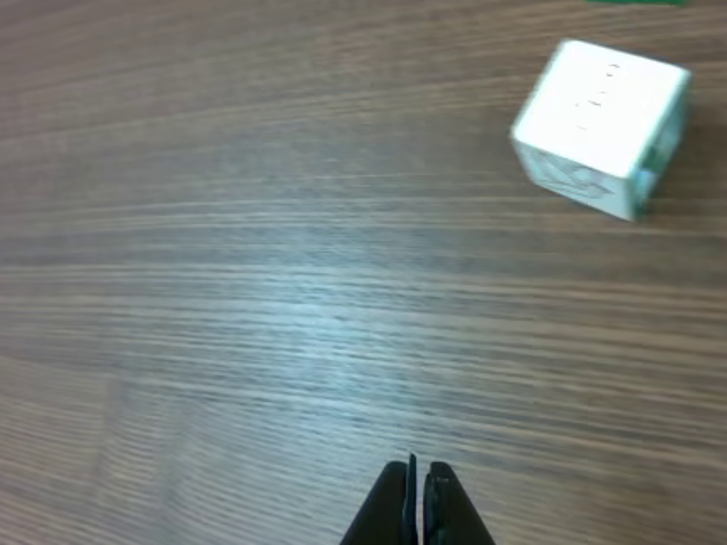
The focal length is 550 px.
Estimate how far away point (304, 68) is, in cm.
21.9
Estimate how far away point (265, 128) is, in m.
0.217
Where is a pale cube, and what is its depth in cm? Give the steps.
Pixel: (600, 129)
Endpoints: (568, 198), (629, 52)
Size in the image = √((629 − 568)² + (198 − 52)²) = 158 px
Physical size ≈ 4.0 cm
Distance = focal length × physical size / size in the image = 550 × 4.0 / 158 = 13.9 cm
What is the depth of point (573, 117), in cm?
13.8
